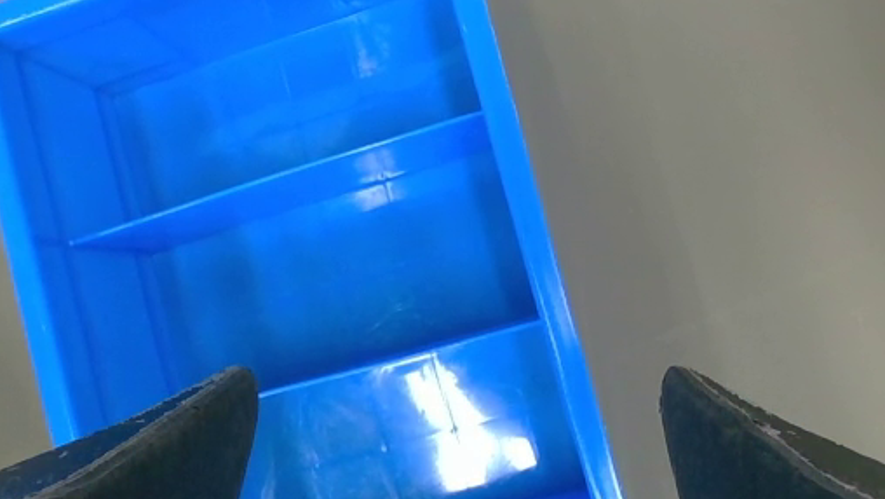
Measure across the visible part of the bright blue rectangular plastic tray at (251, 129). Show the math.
Actual size ≈ 19.7 cm
Opposite edges: (48, 414), (557, 272)
Size in pixels = √((557 - 48)² + (414 - 272)²) = 528 px
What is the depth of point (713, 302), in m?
0.306
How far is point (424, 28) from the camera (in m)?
0.319
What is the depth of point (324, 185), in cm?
30.1
